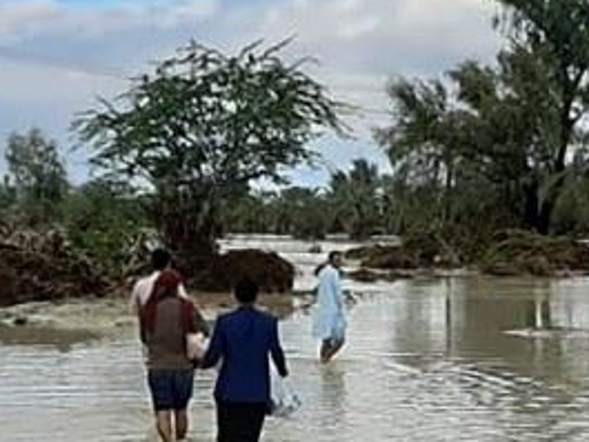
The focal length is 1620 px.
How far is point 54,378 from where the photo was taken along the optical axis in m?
19.9

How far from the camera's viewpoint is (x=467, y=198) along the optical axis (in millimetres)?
69192

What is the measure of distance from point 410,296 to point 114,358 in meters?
19.0

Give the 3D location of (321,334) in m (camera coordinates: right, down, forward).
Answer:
(0.36, 1.52, 21.63)

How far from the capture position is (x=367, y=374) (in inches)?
804

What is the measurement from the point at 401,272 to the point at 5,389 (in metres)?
36.3

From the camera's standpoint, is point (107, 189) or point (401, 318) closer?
point (401, 318)

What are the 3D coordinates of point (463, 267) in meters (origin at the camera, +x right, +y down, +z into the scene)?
(5.96, 1.65, 56.97)

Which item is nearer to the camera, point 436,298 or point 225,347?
point 225,347

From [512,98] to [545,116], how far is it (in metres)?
1.69

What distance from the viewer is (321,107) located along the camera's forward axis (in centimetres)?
4278

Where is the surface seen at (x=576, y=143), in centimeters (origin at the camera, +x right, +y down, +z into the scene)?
(1232, -339, 7060)

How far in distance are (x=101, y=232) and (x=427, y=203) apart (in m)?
34.2

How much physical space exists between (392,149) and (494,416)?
5421 cm

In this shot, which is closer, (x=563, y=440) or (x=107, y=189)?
(x=563, y=440)

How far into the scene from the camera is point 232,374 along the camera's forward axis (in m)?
11.9

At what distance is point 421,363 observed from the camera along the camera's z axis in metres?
22.1

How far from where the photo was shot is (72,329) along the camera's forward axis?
29.0 m

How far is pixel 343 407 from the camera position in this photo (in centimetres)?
1685

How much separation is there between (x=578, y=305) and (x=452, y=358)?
14265mm

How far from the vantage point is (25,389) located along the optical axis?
1856 centimetres

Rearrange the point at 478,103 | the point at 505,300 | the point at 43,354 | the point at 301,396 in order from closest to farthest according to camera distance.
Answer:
the point at 301,396 → the point at 43,354 → the point at 505,300 → the point at 478,103

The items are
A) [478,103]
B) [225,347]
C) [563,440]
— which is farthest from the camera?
[478,103]
